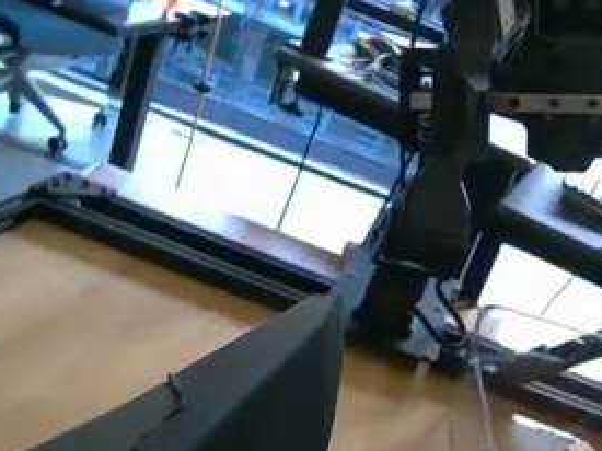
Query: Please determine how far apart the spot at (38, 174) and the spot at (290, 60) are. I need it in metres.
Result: 2.0
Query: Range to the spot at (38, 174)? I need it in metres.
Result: 2.9
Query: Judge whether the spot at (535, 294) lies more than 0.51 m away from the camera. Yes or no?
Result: Yes.
